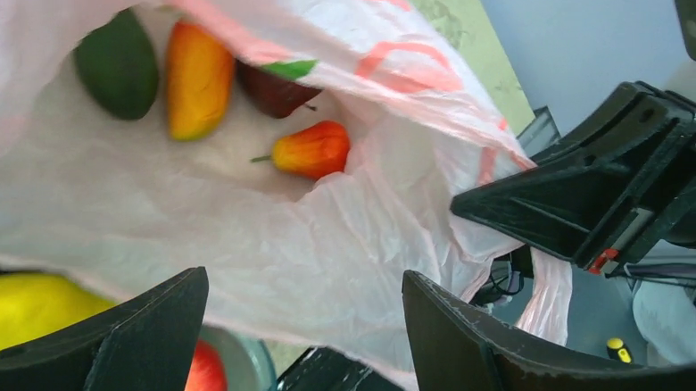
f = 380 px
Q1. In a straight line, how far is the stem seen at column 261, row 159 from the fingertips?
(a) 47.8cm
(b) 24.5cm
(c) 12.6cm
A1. (b) 24.5cm

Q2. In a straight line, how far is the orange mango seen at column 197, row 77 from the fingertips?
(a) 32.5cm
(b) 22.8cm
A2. (b) 22.8cm

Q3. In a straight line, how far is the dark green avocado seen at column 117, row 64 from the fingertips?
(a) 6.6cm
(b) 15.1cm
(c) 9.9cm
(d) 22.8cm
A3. (d) 22.8cm

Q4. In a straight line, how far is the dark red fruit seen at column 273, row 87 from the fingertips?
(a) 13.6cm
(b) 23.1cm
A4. (b) 23.1cm

